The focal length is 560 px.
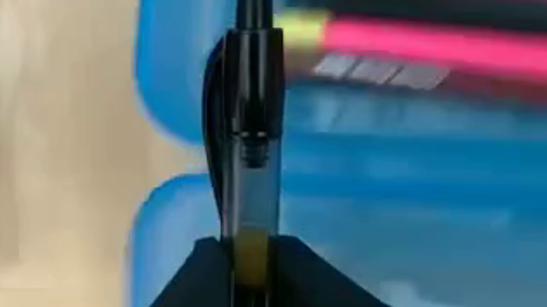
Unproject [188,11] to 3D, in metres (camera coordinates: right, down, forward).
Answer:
(-0.028, -0.047, 0.183)

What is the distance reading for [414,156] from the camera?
0.162m

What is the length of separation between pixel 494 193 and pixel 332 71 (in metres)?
0.053

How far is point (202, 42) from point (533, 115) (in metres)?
0.097

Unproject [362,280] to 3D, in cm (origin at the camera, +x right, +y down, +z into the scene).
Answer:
(2.4, 3.6, 16.6)

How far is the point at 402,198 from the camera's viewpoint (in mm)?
162

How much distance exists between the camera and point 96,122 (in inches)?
7.71

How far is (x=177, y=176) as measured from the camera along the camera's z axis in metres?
0.183

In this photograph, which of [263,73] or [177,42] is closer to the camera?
[263,73]

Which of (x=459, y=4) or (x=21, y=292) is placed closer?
(x=459, y=4)

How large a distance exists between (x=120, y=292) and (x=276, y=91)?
123mm

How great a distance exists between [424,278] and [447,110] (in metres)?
0.046

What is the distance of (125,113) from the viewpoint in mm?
192

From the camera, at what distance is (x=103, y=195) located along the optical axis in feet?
0.636

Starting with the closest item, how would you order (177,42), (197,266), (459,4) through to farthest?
(197,266) → (459,4) → (177,42)

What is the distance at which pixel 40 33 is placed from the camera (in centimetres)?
20.5

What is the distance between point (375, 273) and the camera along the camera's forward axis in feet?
0.540

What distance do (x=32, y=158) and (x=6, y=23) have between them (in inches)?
2.20

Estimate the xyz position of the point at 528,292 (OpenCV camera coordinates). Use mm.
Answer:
(64, 36, 154)

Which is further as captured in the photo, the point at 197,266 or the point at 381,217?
the point at 381,217

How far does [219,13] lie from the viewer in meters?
0.180

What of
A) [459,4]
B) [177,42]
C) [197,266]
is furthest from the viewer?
[177,42]

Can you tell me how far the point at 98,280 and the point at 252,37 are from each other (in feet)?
0.432
